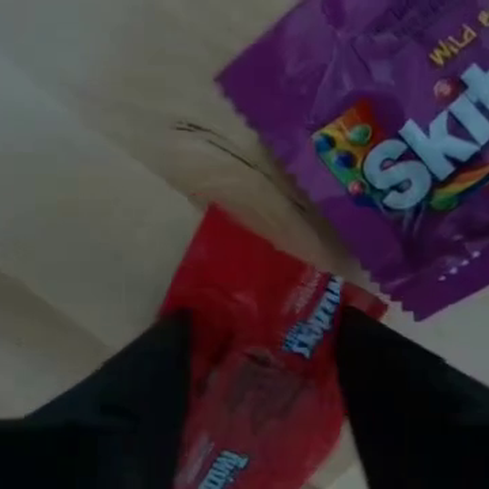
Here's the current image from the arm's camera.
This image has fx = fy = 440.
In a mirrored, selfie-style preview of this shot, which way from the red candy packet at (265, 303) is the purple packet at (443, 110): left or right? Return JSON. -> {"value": "left"}
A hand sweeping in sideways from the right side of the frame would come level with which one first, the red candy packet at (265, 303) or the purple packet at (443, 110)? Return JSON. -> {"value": "the purple packet"}
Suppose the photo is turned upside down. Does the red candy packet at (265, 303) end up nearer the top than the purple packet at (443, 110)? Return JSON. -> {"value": "yes"}
